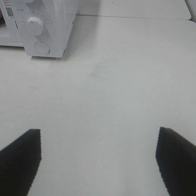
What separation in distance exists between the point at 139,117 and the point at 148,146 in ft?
0.22

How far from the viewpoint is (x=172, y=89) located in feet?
1.57

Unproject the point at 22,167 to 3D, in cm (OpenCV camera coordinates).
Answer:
(-3.4, 3.1, 9.4)

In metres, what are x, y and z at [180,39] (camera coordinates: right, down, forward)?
(0.248, -0.176, 0.609)

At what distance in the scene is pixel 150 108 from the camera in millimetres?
441

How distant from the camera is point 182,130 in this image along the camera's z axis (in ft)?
1.34

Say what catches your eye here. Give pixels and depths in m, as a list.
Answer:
- microwave (50, 24): 0.448 m

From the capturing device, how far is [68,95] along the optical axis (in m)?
0.46

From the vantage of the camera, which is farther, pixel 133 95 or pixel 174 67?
pixel 174 67

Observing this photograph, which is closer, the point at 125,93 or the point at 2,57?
the point at 125,93

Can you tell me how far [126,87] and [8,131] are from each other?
269mm

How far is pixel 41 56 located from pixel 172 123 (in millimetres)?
368

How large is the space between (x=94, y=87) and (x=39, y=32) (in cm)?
17.3

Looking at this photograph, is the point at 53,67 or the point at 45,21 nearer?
the point at 45,21

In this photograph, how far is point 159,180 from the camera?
13.62 inches

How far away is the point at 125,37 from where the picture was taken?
611 mm

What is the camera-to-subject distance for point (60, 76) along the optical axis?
50.0cm

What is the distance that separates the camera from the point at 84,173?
0.35 m
